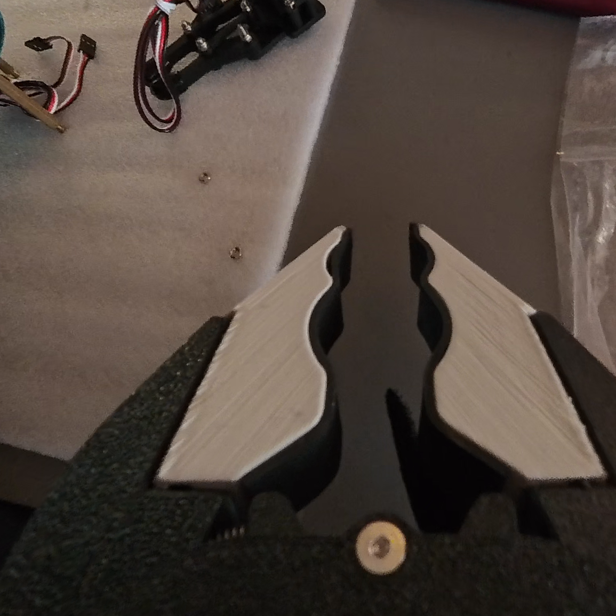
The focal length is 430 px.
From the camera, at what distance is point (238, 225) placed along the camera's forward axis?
0.200m

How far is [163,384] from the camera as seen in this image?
0.086 metres

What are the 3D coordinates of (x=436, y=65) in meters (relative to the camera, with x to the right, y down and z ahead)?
(0.063, -0.119, 0.192)

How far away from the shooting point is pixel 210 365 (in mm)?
88

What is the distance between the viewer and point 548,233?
0.151 m

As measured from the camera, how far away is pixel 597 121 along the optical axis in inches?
6.08

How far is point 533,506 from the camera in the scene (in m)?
0.059

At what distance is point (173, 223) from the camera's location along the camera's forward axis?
213 millimetres

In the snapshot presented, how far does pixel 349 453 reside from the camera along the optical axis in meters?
0.156

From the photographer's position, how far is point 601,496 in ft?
0.184

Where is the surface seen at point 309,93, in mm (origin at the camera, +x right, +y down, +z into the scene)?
(2, -109, 211)

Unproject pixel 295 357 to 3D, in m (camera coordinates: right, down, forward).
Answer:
(-0.001, 0.009, 0.087)
